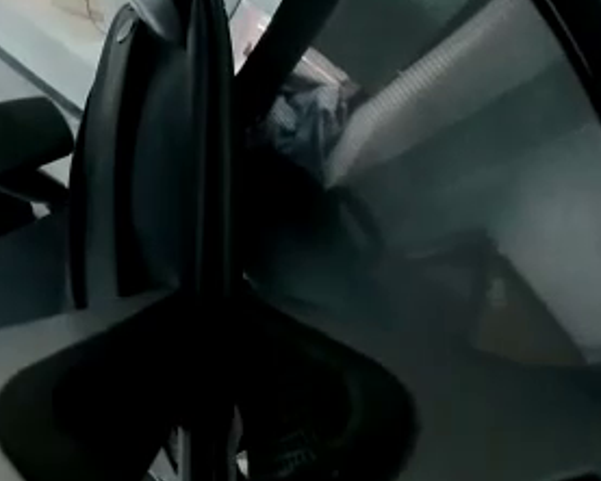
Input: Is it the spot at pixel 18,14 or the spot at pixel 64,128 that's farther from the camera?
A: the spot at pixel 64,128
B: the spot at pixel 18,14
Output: B: the spot at pixel 18,14
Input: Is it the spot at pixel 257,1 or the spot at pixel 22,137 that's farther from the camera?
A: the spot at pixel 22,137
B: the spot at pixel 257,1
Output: B: the spot at pixel 257,1
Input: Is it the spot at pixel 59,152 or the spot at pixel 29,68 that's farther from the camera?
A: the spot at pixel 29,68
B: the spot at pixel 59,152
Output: A: the spot at pixel 29,68
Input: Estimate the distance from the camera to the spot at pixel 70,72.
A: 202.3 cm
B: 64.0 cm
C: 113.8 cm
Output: B: 64.0 cm
